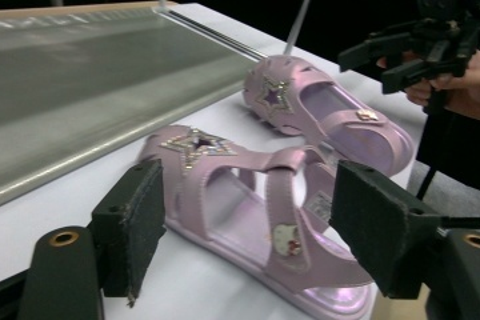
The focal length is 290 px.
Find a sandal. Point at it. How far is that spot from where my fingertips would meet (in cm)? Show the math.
Where the fingertips would meet: pixel (250, 176), depth ≈ 11.2 cm
Sandal: pixel (294, 95), depth ≈ 25.8 cm
Ahead = object depth - fingertip depth = 25.8 - 11.2 = 14.6 cm
Right of the fingertips ≈ 5.3 cm
Down from the fingertips ≈ -6.4 cm
Distance = √(ahead² + right² + down²) = √(14.6² + 5.3² + (-6.4)²) = 16.8 cm
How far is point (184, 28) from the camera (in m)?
0.480
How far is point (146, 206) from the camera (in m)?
0.081
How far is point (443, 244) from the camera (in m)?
0.066
